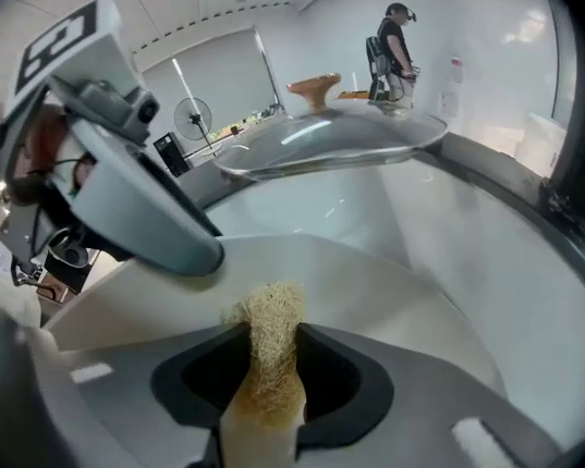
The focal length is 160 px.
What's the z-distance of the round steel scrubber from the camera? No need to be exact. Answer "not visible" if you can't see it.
not visible
